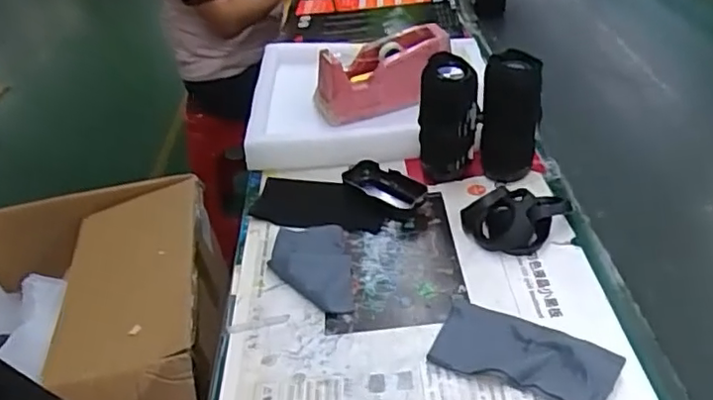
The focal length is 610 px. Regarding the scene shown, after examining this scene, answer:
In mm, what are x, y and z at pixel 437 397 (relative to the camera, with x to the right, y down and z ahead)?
(69, 169, 523)

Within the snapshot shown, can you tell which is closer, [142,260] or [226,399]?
[226,399]

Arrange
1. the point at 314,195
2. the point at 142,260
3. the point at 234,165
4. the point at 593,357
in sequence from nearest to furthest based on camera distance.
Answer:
the point at 593,357, the point at 314,195, the point at 142,260, the point at 234,165

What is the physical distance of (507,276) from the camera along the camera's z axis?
62.2cm

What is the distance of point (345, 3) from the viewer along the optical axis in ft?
4.615

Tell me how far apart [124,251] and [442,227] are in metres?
0.488

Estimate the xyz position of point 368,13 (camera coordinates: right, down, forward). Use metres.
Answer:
(0.027, -0.402, 1.315)

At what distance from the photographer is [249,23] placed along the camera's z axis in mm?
1467

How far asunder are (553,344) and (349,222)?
279 millimetres

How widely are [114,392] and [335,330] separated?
0.835 feet

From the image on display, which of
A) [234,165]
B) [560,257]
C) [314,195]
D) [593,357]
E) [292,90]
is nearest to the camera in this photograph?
[593,357]

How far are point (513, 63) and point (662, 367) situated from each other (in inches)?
13.99

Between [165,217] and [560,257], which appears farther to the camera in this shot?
[165,217]

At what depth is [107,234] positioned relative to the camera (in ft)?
3.036

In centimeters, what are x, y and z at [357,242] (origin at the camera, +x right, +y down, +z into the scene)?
(0.2, 4.8, 70.2)

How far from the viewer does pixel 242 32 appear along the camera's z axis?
1475mm

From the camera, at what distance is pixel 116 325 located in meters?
0.874

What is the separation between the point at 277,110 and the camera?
41.71 inches

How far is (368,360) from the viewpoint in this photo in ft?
1.845

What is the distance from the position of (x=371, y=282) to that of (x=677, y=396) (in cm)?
29.7

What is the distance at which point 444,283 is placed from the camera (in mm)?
631

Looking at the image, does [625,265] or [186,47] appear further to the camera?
[186,47]

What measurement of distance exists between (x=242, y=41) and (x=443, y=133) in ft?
2.947
